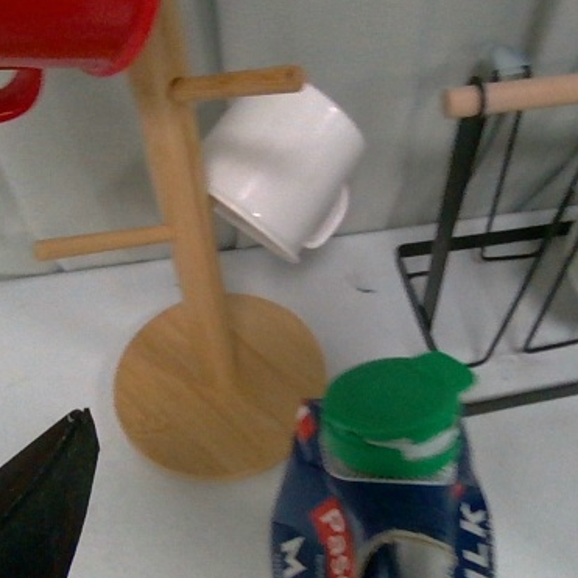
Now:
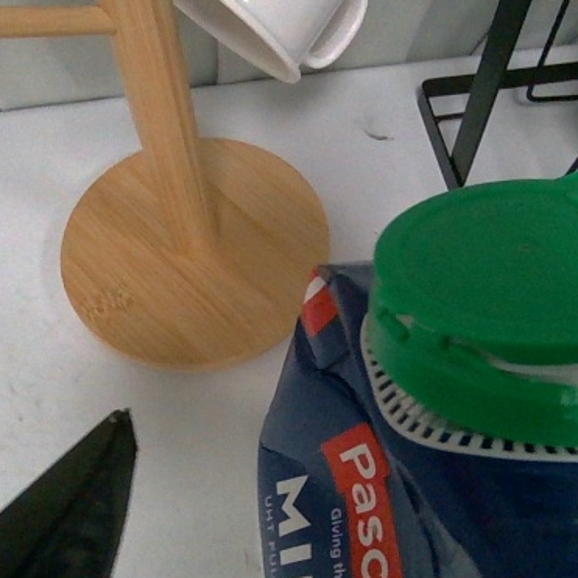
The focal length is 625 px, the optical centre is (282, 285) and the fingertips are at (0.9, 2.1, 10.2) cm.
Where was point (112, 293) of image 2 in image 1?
[154, 418]
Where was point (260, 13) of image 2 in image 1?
[269, 223]
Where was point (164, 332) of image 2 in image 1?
[194, 449]
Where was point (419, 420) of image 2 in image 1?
[345, 470]
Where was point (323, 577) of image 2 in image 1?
out of view
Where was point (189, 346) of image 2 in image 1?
[214, 460]
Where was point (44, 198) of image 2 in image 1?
[99, 342]
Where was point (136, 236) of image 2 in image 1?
[173, 372]
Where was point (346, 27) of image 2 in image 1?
[333, 218]
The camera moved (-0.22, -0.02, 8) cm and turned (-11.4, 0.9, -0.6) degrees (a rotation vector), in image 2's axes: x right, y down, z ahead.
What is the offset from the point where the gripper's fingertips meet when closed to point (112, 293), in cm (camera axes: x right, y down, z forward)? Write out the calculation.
Match in image 1: (154, 418)
Lens distortion: small
Without the rotation = (154, 418) rotated by (11.4, -0.9, 0.6) degrees = (146, 291)
Shift in x = 146 − 112 = 34 px
Pixels from centre = 146 − 282 = -136 px
Depth = (focal length × move right − pixels from centre × move ahead) ÷ shift = (625 × (-0.22) − (-136) × 8) ÷ 34 = (-137.5 − (-1088)) ÷ 34 = 950.5 ÷ 34 = 28.0 cm
Right of the camera = (x − centre x) × depth ÷ focal length = (112 − 282) × 28.0 ÷ 625 = -7.6 cm
Down from the camera = (y − centre y) × depth ÷ focal length = (293 − 285) × 28.0 ÷ 625 = 0.4 cm
From the fingertips = (right, down, depth) − fingertips = (-7.6, 0.4, 28.0) − (0.9, 2.1, 10.2) = (-8.5, -1.7, 17.8) cm
Between the fingers? no
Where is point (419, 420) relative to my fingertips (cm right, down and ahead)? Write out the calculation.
Match in image 1: (345, 470)
Lens distortion: small
Without the rotation = (345, 470) rotated by (11.4, -0.9, 0.6) degrees = (332, 341)
Shift in x = 332 − 419 = -87 px
Pixels from centre = 332 − 282 = 50 px
Depth = (focal length × move right − pixels from centre × move ahead) ÷ shift = (625 × (-0.22) − 50 × 8) ÷ (-87) = (-137.5 − 400) ÷ (-87) = -537.5 ÷ (-87) = 6.2 cm
Right of the camera = (x − centre x) × depth ÷ focal length = (419 − 282) × 6.2 ÷ 625 = 1.4 cm
Down from the camera = (y − centre y) × depth ÷ focal length = (420 − 285) × 6.2 ÷ 625 = 1.3 cm
From the fingertips = (right, down, depth) − fingertips = (1.4, 1.3, 6.2) − (0.9, 2.1, 10.2) = (0.5, -0.8, -4.0) cm
Between the fingers? no
